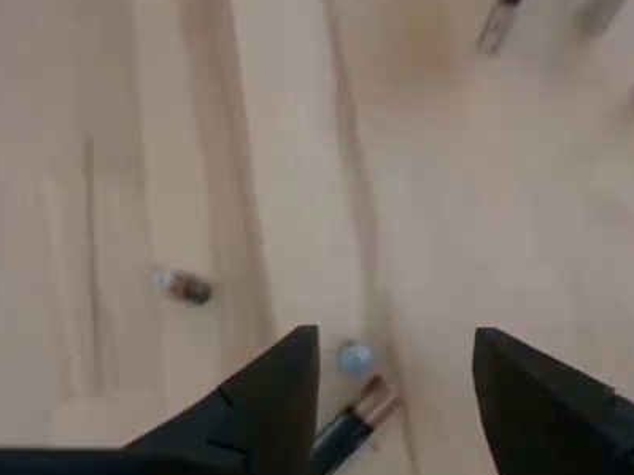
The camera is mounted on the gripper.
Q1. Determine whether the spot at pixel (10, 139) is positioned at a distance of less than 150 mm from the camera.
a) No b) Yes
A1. a

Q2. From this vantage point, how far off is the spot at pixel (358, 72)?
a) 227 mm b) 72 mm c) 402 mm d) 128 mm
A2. a

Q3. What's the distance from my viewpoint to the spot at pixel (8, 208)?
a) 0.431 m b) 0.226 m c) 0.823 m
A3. b

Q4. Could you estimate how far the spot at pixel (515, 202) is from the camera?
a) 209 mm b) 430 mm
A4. a

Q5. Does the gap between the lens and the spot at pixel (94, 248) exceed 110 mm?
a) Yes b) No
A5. a

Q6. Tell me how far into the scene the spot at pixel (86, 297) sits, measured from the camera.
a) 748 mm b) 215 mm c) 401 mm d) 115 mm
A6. b

